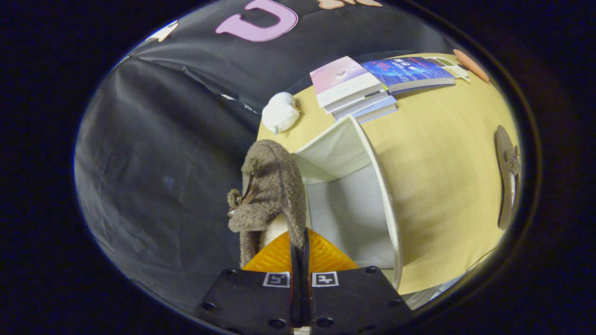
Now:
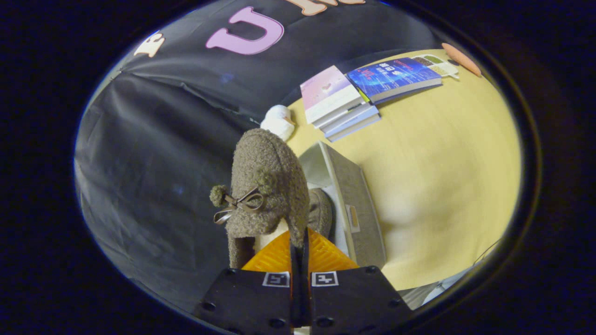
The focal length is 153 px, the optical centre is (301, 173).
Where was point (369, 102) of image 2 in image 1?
[386, 91]
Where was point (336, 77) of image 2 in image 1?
[351, 66]
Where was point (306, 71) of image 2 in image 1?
[314, 63]
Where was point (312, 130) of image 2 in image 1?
[322, 116]
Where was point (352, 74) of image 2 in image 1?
[367, 65]
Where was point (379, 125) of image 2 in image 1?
[395, 116]
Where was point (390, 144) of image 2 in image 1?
[408, 135]
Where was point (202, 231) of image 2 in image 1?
[189, 226]
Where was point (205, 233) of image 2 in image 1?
[192, 228]
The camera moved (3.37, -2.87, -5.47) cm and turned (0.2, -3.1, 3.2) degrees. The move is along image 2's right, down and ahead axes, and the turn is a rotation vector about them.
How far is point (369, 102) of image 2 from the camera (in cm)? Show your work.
Match in image 1: (386, 91)
Lens distortion: too large to triangulate
Depth ≈ 31.0 cm
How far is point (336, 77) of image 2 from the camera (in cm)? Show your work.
Match in image 1: (351, 66)
Lens distortion: too large to triangulate
Depth ≈ 36.2 cm
